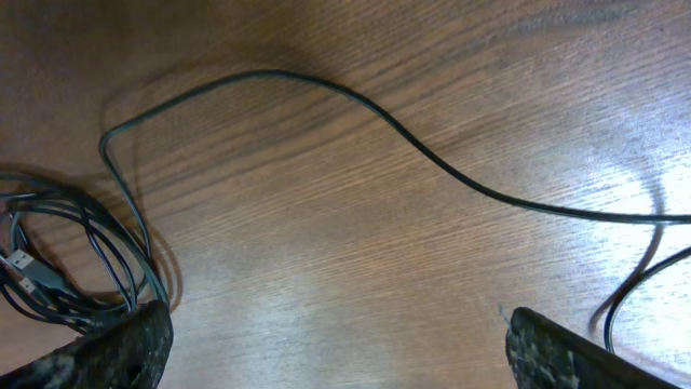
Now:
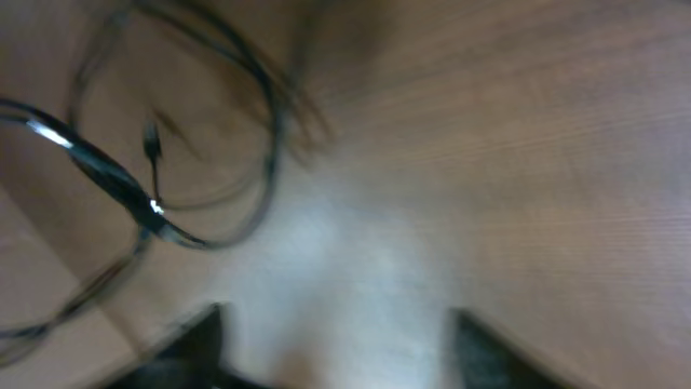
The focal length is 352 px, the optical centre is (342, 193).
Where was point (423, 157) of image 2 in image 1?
[199, 238]
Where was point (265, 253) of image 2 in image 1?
hidden
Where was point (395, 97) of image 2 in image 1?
[167, 198]
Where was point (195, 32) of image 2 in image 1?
out of view
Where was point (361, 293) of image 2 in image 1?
[189, 359]
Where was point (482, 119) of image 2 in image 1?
[226, 209]
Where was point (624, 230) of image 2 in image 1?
[330, 271]
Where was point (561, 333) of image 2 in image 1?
[330, 352]
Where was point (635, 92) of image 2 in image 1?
[299, 187]
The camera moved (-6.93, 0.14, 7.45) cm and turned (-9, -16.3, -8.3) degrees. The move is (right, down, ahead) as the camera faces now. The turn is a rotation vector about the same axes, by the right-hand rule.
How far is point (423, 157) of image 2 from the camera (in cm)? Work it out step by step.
Match in image 1: (199, 238)
Lens distortion: small
Corrected for the turn = (199, 238) rotated by (9, 16.3, 8.3) degrees = (306, 169)
Shift in x = 306 − 423 = -117 px
Pixels from centre = 306 − 342 = -36 px
Depth = (focal length × move right − pixels from centre × move ahead) / shift = (352 × (-6.93) − (-36) × 7.45) / (-117) = (-2439.36 − (-268.2)) / (-117) = -2171.16 / (-117) = 18.6 cm
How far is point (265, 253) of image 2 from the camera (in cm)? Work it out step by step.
Match in image 1: hidden, so can't triangulate
Depth by eye ≈ 31.3 cm
